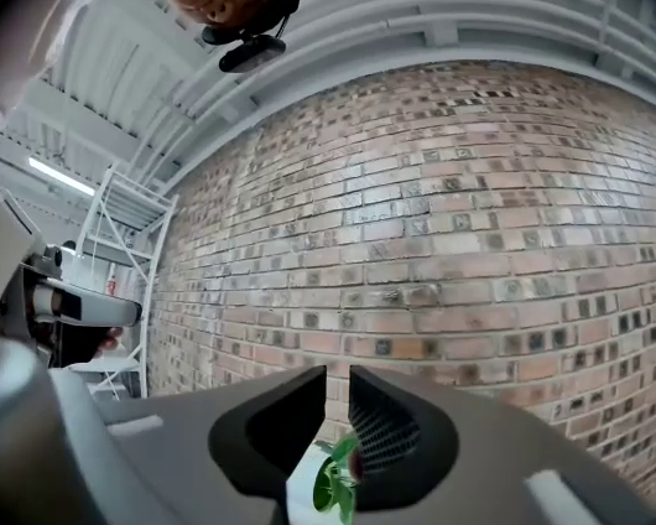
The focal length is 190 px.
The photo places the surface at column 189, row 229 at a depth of one thousand nineteen millimetres.
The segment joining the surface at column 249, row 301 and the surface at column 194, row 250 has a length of five hundred seventy-three millimetres.
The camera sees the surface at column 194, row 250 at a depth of nine hundred six millimetres.
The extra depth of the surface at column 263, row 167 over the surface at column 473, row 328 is five hundred sixteen millimetres.
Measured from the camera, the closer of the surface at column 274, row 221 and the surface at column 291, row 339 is the surface at column 291, row 339.
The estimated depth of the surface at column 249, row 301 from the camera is six hundred ten millimetres.
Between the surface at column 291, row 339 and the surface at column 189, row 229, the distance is one thousand two millimetres.
